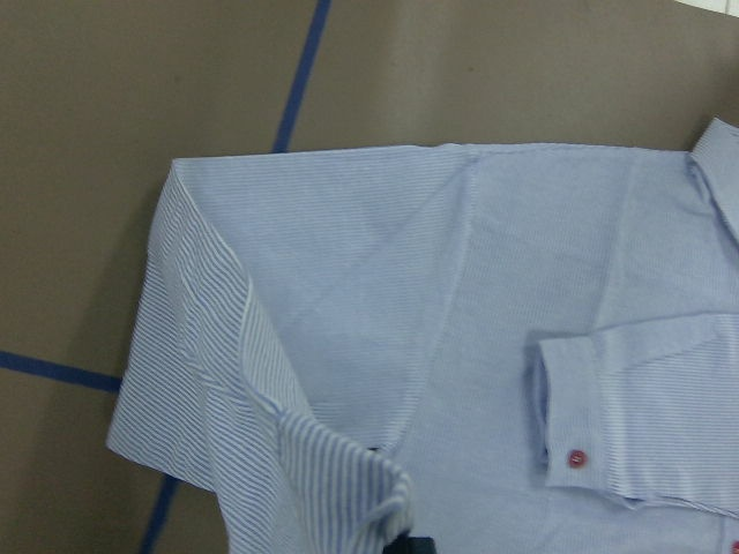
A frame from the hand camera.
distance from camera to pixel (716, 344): 16.0 inches.
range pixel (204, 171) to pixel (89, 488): 8.4 inches.
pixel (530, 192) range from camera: 15.7 inches.
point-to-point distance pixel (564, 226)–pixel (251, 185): 9.0 inches.
